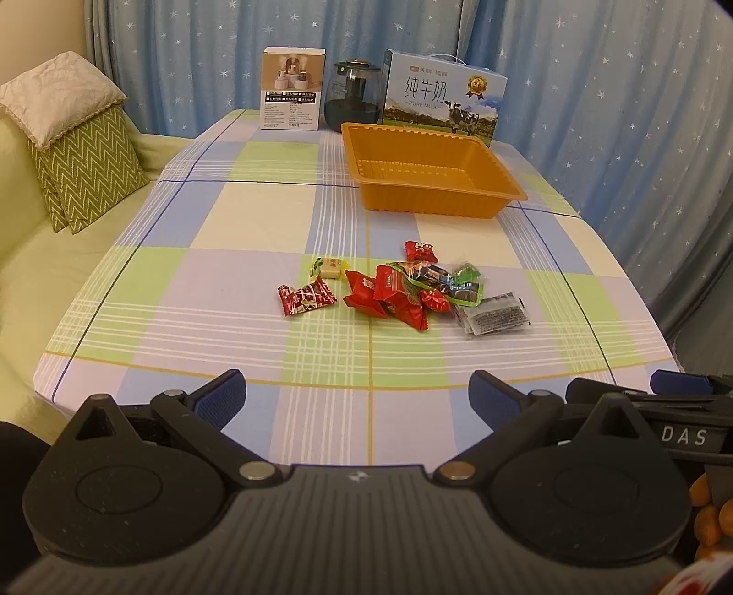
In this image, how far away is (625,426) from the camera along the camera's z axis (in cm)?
6.5

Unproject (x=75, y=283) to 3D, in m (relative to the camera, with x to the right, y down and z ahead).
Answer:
(-0.784, -0.018, 0.712)

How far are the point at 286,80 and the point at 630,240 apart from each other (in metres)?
1.260

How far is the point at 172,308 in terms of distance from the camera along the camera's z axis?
31.9 cm

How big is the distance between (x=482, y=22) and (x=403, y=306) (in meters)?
0.922

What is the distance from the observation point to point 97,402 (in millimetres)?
72

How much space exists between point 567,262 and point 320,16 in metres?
0.943

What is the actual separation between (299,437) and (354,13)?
1045mm

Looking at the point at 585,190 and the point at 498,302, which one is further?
the point at 585,190

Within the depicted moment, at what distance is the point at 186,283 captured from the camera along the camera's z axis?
1.139 ft

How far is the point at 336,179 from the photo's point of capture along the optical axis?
0.546 meters

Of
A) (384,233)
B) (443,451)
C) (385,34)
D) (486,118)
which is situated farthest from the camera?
(385,34)

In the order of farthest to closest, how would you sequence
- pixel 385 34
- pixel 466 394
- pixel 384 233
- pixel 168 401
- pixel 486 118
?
1. pixel 385 34
2. pixel 486 118
3. pixel 384 233
4. pixel 466 394
5. pixel 168 401

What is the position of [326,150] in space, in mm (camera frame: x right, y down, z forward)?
(-61, -272, 627)

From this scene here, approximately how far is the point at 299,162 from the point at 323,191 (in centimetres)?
11.1

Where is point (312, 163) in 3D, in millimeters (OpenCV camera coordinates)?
(-81, -226, 580)

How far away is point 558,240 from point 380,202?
0.315 meters

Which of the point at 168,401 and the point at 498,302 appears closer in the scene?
the point at 168,401

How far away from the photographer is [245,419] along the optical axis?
0.252m

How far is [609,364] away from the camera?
32.6 cm

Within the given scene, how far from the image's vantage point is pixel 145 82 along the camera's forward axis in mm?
1018

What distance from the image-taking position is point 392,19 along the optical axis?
781 mm

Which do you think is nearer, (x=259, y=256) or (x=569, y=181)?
(x=259, y=256)
